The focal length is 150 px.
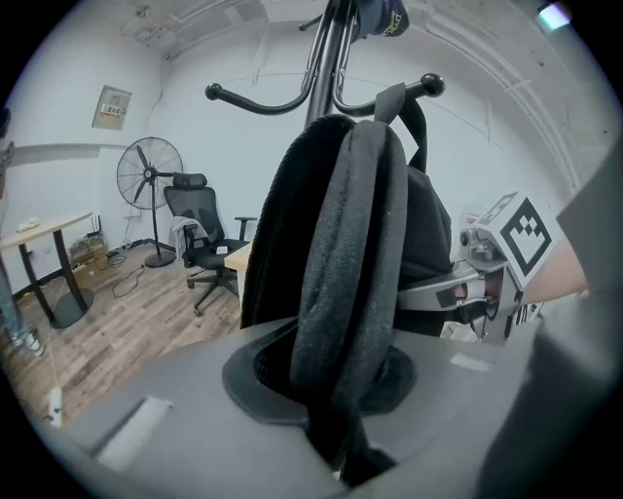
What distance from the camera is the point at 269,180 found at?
1197 millimetres

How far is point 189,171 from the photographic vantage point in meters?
1.216

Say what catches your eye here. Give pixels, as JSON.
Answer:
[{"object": "fabric", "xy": [343, 233]}]

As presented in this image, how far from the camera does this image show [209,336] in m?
0.811

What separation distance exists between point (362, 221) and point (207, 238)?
1.511m

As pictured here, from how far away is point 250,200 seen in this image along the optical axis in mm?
1265

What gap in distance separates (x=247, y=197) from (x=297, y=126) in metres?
0.765

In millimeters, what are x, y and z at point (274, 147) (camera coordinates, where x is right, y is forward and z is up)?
(-338, 1103, 851)

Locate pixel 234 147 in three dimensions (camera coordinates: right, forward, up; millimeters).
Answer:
(-738, 1121, 923)

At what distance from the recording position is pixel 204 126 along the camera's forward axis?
3.458 ft

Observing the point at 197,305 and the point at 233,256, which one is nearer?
the point at 233,256

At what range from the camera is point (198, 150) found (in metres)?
1.142

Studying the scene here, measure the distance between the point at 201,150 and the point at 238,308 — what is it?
1.603 m

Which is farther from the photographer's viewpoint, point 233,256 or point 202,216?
point 202,216

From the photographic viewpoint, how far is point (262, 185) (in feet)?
3.989

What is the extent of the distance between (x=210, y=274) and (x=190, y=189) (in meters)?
0.799

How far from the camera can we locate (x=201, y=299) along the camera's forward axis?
988 millimetres
